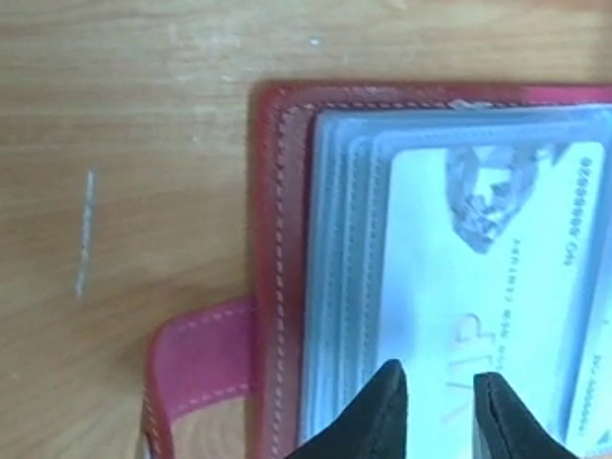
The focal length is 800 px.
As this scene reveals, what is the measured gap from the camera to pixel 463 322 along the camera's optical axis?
169mm

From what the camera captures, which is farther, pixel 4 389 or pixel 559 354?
pixel 559 354

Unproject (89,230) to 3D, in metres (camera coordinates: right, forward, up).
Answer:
(-0.036, 0.145, 0.000)

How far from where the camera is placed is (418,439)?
0.175 meters

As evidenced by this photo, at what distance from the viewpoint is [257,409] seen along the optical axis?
16.7 centimetres

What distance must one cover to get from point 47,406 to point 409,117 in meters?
0.085

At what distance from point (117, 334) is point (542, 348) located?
3.72 inches

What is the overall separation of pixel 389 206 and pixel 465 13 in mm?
42

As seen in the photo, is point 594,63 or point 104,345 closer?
point 104,345

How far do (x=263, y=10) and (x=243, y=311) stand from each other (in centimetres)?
5.6

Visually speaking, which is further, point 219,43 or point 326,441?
point 219,43

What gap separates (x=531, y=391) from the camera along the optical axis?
0.606ft

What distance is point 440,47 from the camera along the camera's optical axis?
16.0 centimetres

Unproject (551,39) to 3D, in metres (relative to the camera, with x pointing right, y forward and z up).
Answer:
(0.053, 0.170, 0.041)

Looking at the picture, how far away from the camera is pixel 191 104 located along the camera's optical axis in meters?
0.145

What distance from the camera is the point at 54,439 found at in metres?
0.154

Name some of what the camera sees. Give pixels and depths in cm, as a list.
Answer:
- credit cards (496, 247): 16.6 cm
- card holder (285, 208): 15.5 cm
- short pink-red tab strap (200, 376): 15.9 cm

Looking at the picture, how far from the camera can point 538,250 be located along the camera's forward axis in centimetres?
17.1
